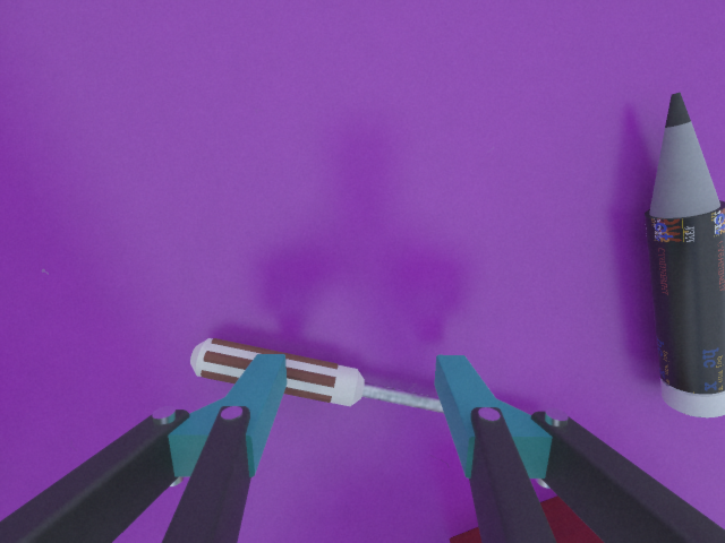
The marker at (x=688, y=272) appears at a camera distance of 4.1 in.
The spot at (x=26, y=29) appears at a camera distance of 4.0 in.
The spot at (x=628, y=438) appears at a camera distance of 5.5 in.
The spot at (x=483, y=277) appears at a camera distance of 4.8 in.
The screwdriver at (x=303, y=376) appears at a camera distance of 4.6 in.
